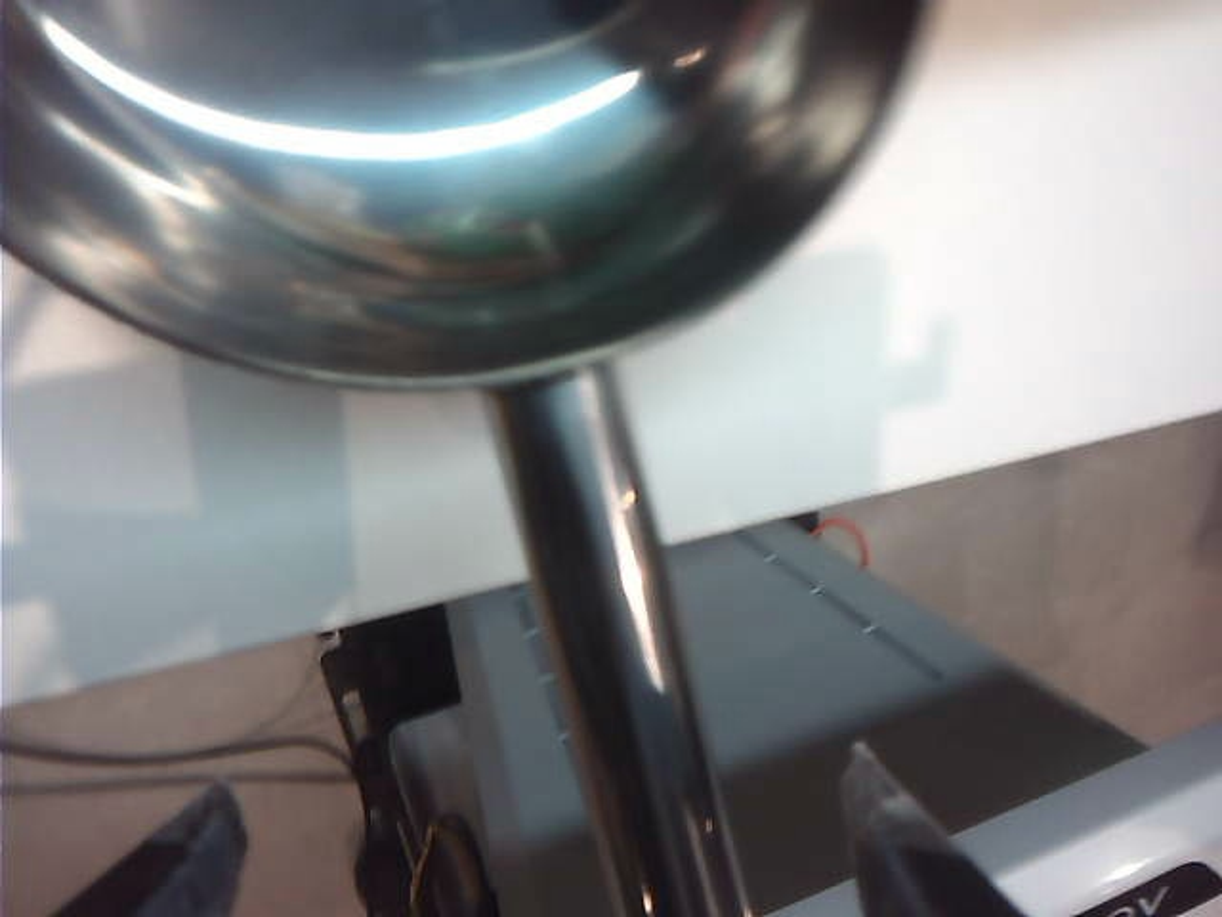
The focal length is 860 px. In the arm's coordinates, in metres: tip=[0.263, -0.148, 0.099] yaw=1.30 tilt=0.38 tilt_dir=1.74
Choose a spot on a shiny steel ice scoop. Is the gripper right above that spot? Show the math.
Shiny steel ice scoop: pixel (459, 170)
Where the gripper would land: (441, 523)
Error right in the image ≈ 0.006 m
Error up in the image ≈ 0.064 m
Image right, in the arm's axes = (cos(yaw), sin(yaw)) = (cos(1.30), sin(1.30)) = (0.267, 0.964)
Image up, in the arm's axes = (-sin(yaw), cos(yaw)) = (-0.964, 0.267)
Move = error right × image right + error up × image up = 0.006 × (0.267, 0.964) + 0.064 × (-0.964, 0.267) = (-0.060, 0.023) m
Goal = tip + move = (0.263, -0.148) + (-0.060, 0.023) = (0.203, -0.125) m
Distance to move = √((-0.060)² + 0.023²) = 0.064 m
Lined up (within 0.02 m)? 0.064 ≥ 0.02, so no
